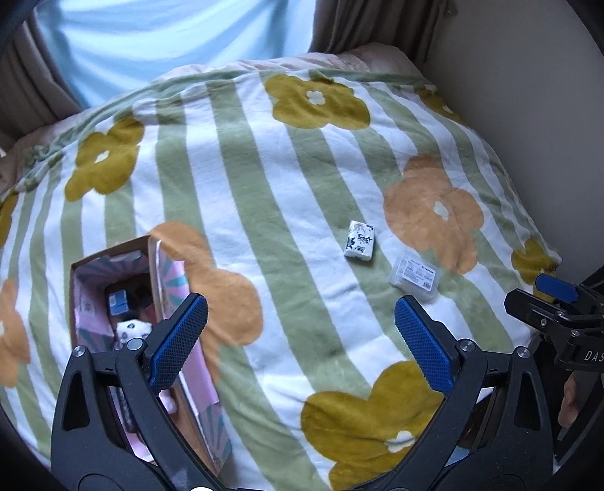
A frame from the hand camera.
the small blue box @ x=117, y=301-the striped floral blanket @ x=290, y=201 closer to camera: small blue box
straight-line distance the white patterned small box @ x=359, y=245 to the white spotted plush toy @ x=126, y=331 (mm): 404
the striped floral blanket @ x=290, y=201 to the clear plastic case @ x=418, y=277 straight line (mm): 264
